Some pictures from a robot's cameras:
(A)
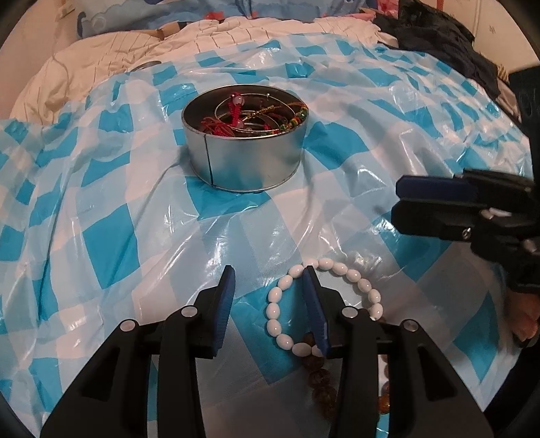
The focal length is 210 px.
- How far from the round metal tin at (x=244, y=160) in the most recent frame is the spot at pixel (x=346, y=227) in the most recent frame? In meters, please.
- about 0.081 metres
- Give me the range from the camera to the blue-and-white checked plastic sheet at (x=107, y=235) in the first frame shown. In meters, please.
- about 0.131 metres
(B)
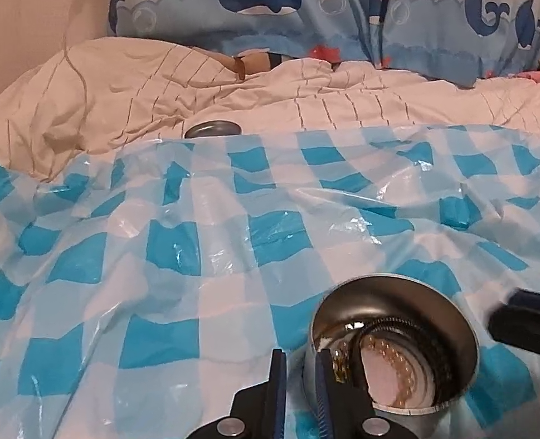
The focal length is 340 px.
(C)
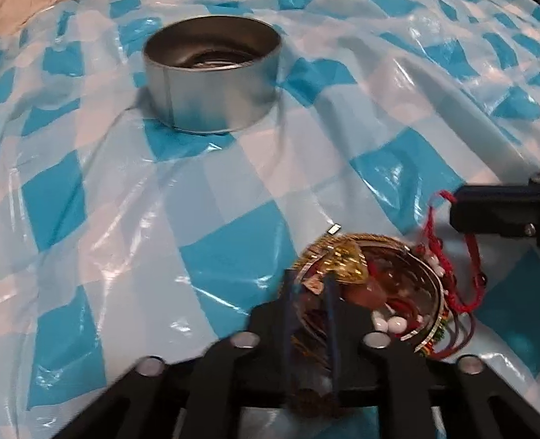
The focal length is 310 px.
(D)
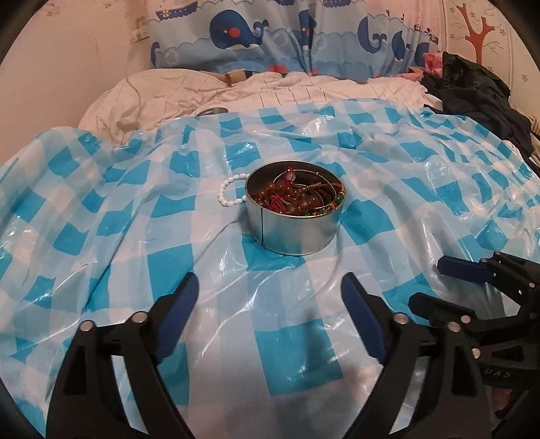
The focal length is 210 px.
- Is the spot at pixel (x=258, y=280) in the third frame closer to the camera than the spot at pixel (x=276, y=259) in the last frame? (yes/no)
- yes
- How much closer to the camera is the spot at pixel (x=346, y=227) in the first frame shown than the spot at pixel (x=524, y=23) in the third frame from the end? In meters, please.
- 0.688 metres
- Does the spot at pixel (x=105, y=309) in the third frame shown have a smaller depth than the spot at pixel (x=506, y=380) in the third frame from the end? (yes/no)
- yes
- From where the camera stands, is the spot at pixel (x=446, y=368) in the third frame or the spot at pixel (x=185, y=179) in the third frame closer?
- the spot at pixel (x=446, y=368) in the third frame
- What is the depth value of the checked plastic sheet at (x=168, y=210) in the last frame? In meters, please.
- about 0.240 metres
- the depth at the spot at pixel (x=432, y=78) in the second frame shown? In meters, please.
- about 0.852 metres
